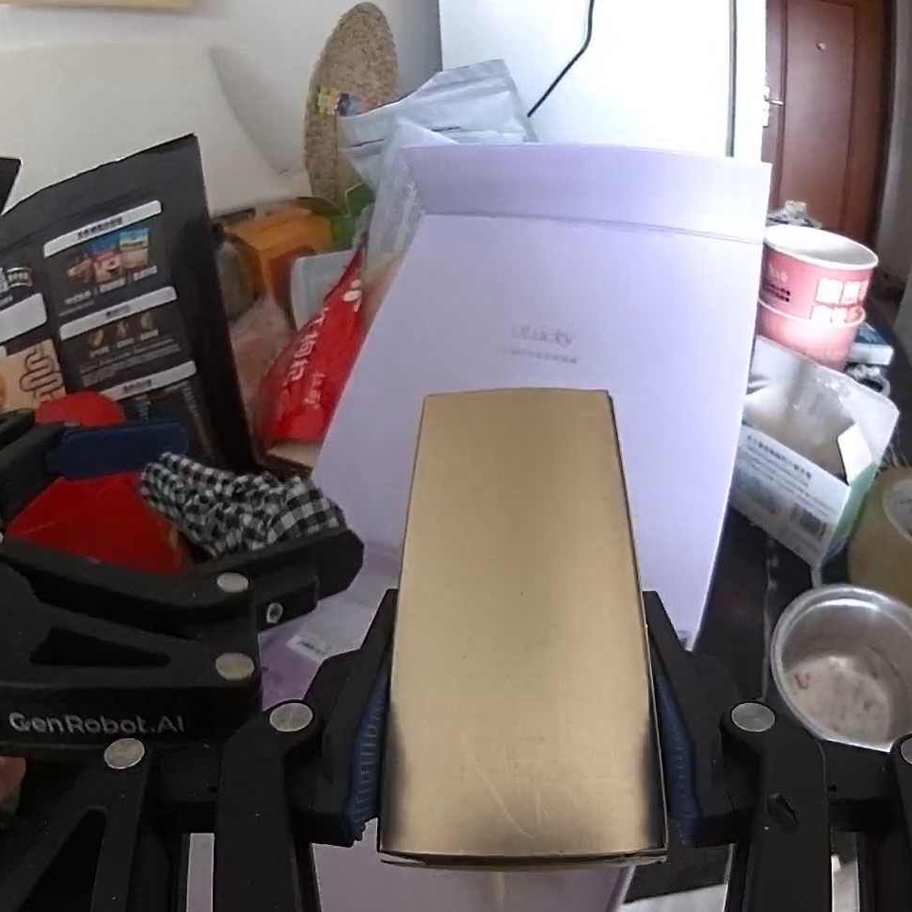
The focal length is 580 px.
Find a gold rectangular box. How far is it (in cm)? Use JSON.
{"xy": [522, 715], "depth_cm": 8.8}
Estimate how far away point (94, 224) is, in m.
0.263
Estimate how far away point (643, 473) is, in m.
0.276
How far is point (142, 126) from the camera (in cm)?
39.6
